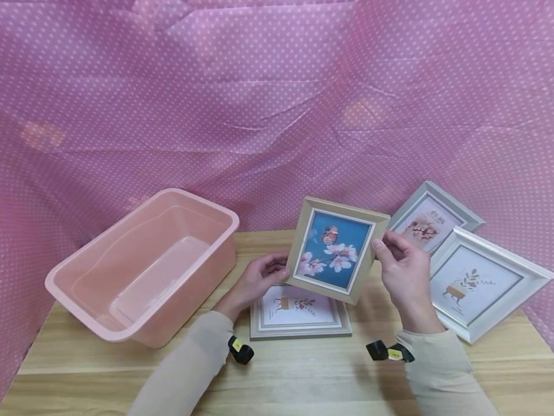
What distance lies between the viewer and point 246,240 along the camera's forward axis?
73.0cm

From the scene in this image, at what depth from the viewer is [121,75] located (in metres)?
0.44

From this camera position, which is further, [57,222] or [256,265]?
[57,222]

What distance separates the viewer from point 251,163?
573 mm

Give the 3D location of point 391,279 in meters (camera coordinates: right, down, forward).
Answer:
(0.170, 0.118, 0.425)

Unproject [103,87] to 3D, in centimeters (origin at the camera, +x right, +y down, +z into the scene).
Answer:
(-29.0, -22.4, 44.7)

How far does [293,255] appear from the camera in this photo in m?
0.52

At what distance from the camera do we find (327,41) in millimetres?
400

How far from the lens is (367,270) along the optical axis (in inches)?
19.30

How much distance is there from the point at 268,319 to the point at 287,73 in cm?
51.1

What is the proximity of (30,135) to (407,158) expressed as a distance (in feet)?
2.45

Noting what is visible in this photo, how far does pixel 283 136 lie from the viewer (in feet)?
1.69

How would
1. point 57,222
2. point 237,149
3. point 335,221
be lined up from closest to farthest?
point 335,221 → point 237,149 → point 57,222

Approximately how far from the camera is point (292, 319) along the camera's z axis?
57.6 centimetres

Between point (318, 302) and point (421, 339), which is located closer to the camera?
point (421, 339)

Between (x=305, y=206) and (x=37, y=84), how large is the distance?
493 mm

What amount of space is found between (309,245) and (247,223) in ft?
0.85

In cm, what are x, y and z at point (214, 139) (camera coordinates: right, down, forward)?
(-12.4, -14.9, 54.1)

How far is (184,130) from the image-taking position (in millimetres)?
524

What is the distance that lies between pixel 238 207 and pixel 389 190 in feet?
1.20

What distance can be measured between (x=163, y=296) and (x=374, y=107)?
0.52m

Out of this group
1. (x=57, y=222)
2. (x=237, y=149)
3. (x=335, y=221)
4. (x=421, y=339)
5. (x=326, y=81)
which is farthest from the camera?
(x=57, y=222)

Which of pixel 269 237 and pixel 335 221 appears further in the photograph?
pixel 269 237
